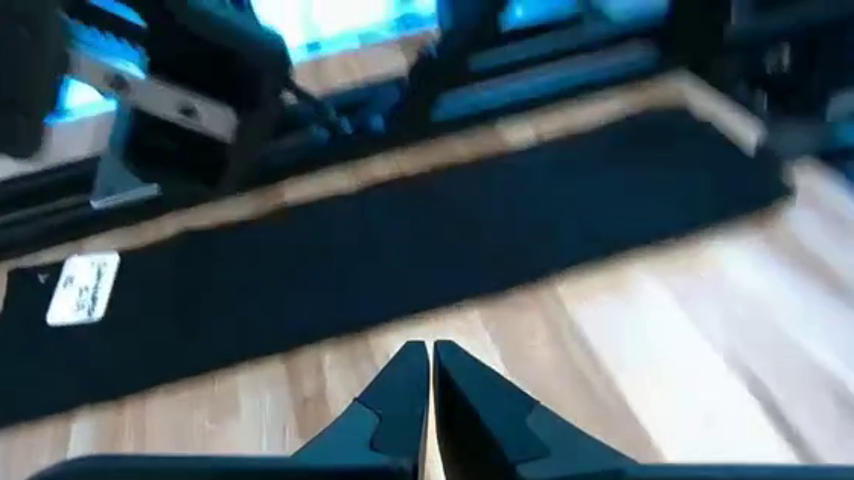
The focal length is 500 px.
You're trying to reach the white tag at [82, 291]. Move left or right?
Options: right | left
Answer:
left
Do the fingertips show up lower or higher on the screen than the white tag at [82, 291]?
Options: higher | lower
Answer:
lower
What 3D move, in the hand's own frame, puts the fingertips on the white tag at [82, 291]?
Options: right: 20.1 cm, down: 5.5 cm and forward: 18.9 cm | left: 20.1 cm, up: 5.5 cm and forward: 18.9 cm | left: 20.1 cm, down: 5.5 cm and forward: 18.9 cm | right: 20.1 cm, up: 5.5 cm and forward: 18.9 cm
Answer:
left: 20.1 cm, down: 5.5 cm and forward: 18.9 cm
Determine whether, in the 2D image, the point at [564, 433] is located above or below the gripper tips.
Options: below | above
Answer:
below
